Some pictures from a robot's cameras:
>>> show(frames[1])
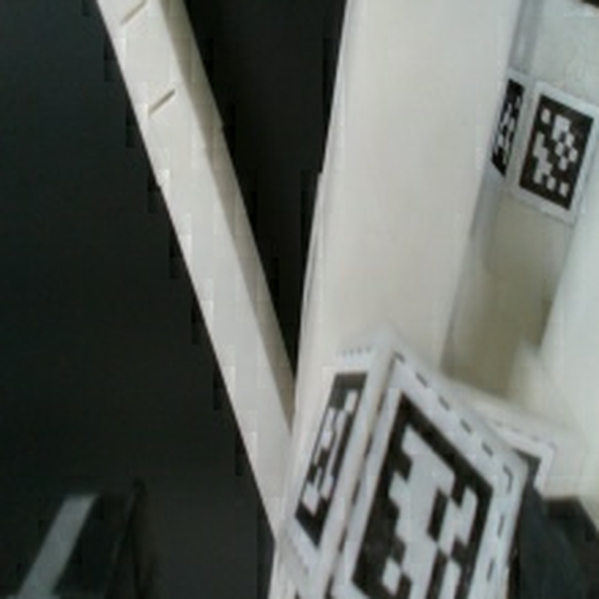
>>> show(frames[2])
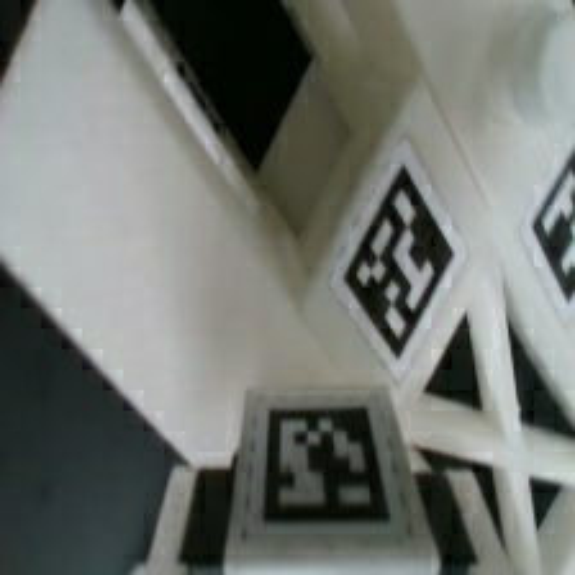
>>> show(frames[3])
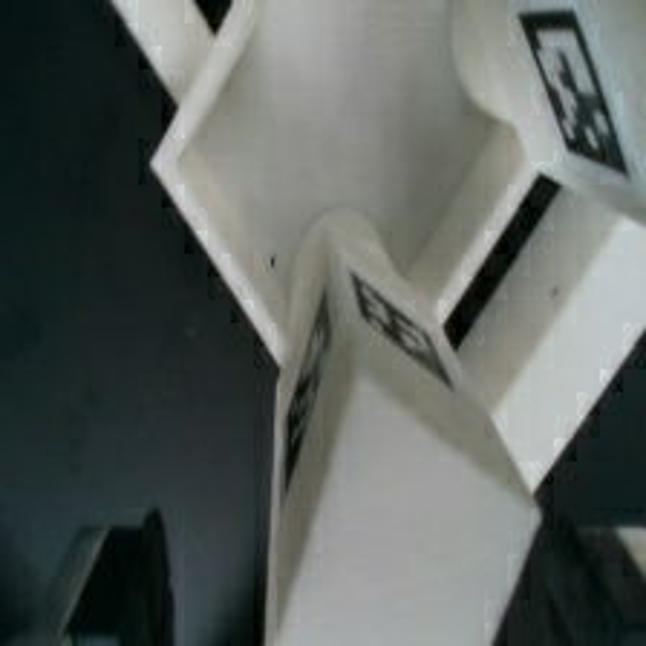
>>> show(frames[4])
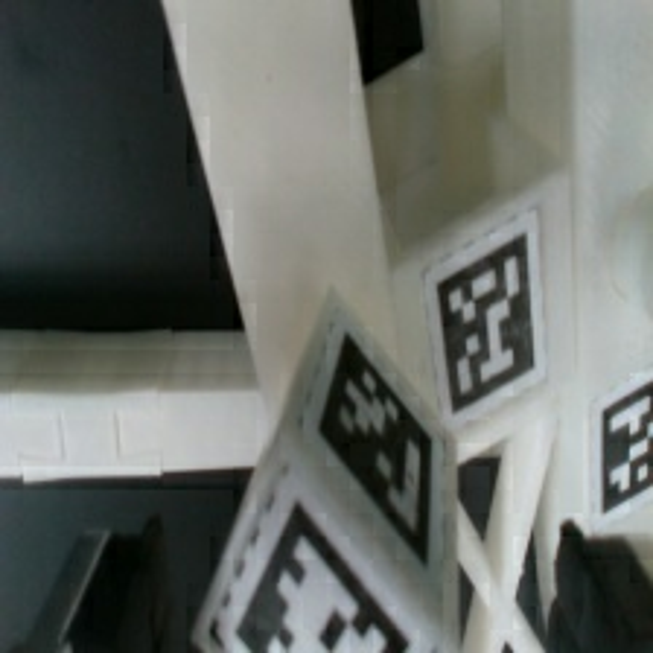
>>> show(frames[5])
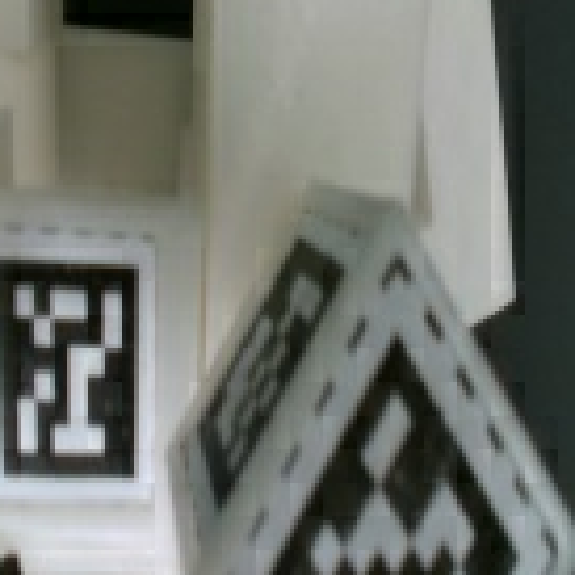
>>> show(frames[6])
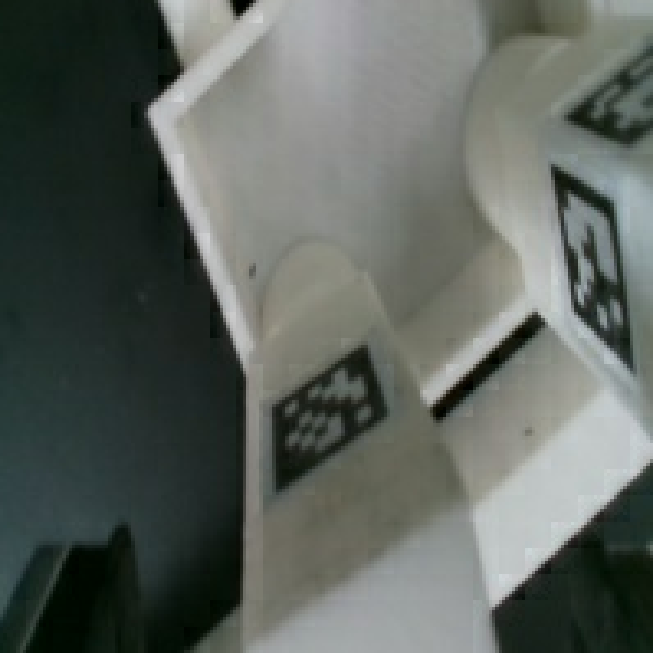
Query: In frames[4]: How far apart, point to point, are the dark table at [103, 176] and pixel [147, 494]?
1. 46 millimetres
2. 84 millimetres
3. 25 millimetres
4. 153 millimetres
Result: 2. 84 millimetres
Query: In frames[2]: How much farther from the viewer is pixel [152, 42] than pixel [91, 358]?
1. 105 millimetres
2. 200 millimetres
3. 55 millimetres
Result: 3. 55 millimetres
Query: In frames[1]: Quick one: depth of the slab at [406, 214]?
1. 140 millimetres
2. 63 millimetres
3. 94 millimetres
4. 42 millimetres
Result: 3. 94 millimetres
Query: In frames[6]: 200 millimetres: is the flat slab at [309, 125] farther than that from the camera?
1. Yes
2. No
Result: 2. No
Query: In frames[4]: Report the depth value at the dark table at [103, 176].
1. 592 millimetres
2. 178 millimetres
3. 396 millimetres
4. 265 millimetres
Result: 2. 178 millimetres
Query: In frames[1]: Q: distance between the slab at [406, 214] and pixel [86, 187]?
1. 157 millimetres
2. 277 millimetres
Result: 1. 157 millimetres
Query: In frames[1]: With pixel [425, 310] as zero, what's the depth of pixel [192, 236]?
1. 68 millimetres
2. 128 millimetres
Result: 1. 68 millimetres
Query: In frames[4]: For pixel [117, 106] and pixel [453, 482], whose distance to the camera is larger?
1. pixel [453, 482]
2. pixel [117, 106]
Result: 2. pixel [117, 106]
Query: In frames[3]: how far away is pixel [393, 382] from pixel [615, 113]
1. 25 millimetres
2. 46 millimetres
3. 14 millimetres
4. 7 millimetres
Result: 2. 46 millimetres
